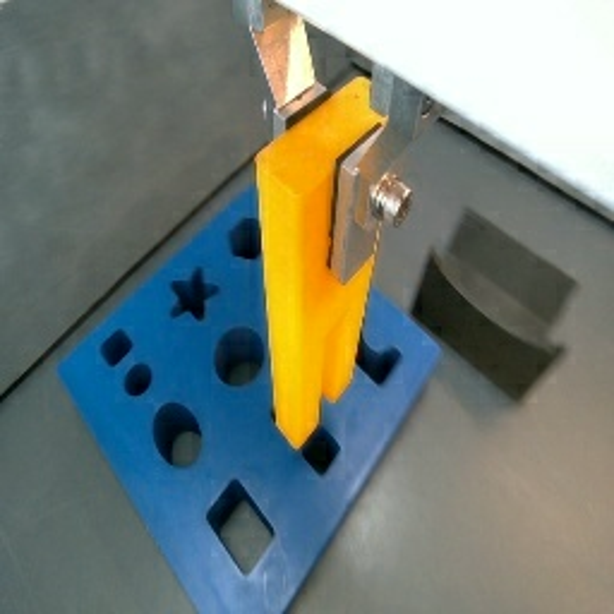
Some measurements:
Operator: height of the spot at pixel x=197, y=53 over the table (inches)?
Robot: 3.7 inches
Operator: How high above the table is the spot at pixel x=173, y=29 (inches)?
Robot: 4.4 inches
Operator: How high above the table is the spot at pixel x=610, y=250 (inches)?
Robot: 0.0 inches
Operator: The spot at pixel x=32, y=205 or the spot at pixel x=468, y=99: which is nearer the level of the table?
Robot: the spot at pixel x=32, y=205
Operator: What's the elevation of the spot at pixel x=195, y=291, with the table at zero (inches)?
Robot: 1.4 inches
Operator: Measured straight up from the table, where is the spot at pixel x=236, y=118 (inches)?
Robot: 1.6 inches
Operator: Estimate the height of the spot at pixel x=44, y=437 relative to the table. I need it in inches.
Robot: 0.0 inches
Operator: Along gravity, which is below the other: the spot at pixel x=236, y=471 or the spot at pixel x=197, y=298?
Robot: the spot at pixel x=197, y=298
